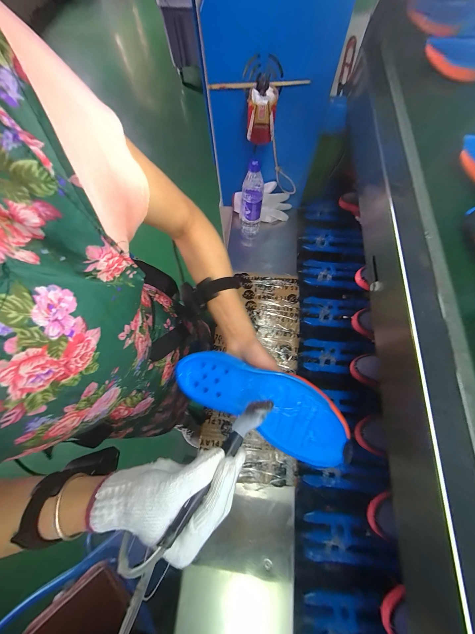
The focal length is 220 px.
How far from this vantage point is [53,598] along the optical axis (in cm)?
68.9

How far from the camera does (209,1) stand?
24.64 inches

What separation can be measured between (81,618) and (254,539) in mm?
758

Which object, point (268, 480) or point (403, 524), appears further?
point (268, 480)

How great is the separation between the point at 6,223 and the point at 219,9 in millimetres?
956

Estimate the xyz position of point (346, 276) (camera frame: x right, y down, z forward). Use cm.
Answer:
(36.4, -13.4, 73.4)

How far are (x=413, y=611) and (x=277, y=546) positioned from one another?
24.2 centimetres

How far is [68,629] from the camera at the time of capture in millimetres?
680

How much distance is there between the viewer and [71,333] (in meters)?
0.165

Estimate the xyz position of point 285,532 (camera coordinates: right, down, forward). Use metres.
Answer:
(0.108, 0.491, 0.504)

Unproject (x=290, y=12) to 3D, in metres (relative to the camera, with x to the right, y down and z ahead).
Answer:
(0.126, -0.726, 0.527)

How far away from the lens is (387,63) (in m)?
0.429

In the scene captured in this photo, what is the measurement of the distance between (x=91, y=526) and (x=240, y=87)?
0.797 meters

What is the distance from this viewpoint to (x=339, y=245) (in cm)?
77.9

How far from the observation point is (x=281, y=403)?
12.34 inches

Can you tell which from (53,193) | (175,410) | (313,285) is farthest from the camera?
(313,285)

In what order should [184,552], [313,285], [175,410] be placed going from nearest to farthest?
[184,552] → [175,410] → [313,285]

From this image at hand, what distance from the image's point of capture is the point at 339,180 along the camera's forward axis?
2.509 feet

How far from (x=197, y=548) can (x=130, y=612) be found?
0.277 m

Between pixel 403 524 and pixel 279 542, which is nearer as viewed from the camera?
pixel 403 524

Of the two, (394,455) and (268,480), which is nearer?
(394,455)

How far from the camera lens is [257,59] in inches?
18.21

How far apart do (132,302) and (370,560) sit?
763 millimetres
